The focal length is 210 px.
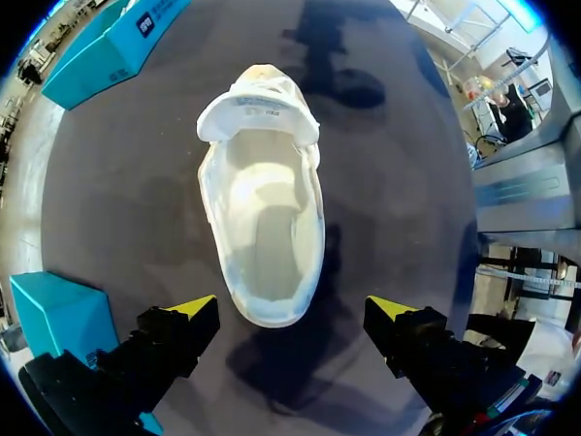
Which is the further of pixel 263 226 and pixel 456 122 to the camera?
pixel 456 122

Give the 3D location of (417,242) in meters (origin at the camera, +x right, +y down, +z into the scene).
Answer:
(0.180, 0.035, 0.250)

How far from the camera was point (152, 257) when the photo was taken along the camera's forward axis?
227 mm

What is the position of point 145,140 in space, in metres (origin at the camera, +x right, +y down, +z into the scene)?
(-0.221, -0.120, 0.238)

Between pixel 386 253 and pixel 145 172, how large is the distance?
1.156 ft

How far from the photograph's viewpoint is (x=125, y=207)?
0.751ft

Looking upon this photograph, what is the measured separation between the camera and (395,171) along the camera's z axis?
25.6cm

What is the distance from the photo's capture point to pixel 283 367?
0.226 m

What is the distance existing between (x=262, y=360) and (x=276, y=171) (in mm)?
246

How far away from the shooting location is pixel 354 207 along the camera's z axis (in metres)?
0.248

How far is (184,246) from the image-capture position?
0.761ft

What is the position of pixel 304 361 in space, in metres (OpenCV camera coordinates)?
(0.018, 0.196, 0.229)

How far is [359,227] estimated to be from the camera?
24.6 cm

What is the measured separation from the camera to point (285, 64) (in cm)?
26.0

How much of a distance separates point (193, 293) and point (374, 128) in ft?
1.098

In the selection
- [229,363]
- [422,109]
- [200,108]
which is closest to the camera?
[229,363]

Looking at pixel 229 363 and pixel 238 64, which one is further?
pixel 238 64

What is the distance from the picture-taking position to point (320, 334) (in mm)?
233

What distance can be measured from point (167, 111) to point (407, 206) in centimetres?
38.3

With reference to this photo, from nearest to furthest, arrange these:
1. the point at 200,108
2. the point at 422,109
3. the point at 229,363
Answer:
the point at 229,363
the point at 200,108
the point at 422,109

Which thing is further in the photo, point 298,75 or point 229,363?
point 298,75

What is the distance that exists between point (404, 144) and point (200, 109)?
306mm

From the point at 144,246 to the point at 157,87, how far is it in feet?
0.877
